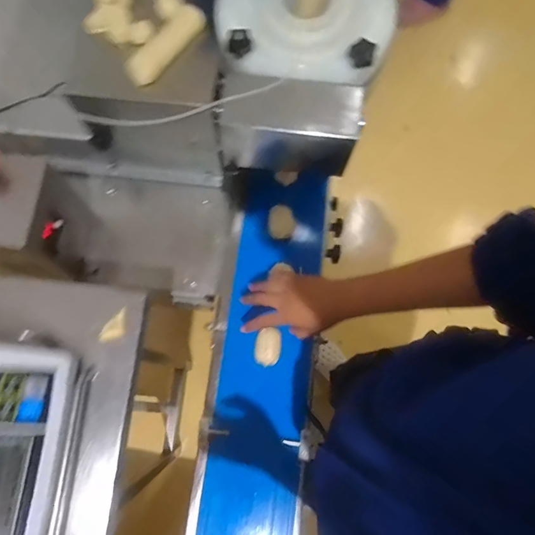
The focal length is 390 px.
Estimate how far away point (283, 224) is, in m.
0.685
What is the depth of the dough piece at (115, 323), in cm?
47.7
